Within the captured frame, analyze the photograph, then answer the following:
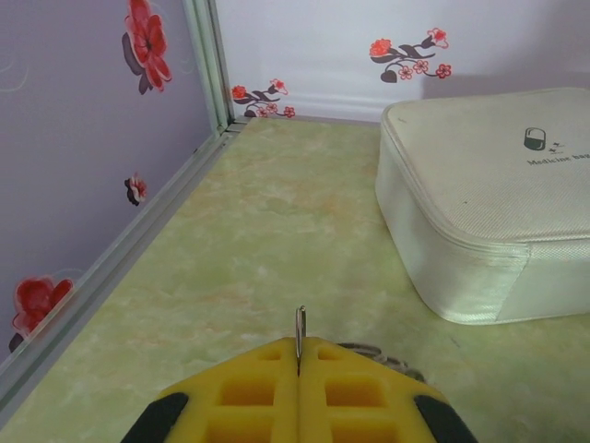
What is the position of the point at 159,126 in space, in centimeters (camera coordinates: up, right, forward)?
(13.5, -19.3, 51.5)

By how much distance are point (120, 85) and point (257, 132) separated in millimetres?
203

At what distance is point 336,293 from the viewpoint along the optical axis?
1.073ft

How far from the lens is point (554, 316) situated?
293 millimetres

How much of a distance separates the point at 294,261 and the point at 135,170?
0.875ft

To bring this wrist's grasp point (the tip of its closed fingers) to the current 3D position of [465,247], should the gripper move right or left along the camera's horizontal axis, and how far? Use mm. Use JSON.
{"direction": "right", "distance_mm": 116}

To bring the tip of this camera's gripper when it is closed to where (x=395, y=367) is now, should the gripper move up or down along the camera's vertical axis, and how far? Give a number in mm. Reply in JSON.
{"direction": "down", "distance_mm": 81}

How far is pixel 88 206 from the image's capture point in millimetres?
415

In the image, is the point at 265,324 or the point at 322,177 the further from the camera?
the point at 322,177

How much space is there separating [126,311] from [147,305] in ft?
0.058

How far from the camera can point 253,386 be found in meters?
0.072

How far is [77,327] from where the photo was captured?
1.099 ft

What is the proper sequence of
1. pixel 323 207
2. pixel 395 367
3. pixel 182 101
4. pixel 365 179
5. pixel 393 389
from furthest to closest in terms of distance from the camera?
pixel 182 101, pixel 365 179, pixel 323 207, pixel 395 367, pixel 393 389

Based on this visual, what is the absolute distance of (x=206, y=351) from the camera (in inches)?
11.50

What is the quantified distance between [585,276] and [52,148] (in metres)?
0.478

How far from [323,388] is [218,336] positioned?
25.2cm

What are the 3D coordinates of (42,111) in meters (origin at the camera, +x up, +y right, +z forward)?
(0.106, -0.244, 0.346)

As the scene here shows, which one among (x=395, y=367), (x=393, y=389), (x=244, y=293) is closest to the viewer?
(x=393, y=389)

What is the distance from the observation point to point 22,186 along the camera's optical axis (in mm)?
338

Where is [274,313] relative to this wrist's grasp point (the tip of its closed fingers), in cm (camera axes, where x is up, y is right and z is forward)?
(-5.0, -1.9, 22.0)

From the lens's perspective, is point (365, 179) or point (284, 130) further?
point (284, 130)

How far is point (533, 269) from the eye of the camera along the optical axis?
24.8 centimetres

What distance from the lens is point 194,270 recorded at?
1.172 ft

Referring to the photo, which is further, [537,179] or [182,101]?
[182,101]

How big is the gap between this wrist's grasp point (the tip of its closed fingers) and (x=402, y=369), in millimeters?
210

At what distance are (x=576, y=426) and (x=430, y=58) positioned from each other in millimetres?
447

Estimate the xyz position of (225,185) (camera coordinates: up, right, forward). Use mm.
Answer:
(45, -89, 462)
